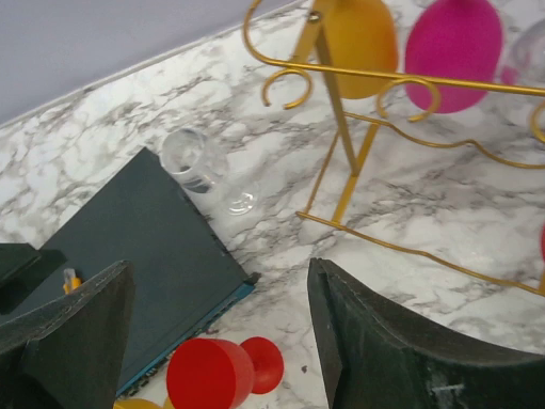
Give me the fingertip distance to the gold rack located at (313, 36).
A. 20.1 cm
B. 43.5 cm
A
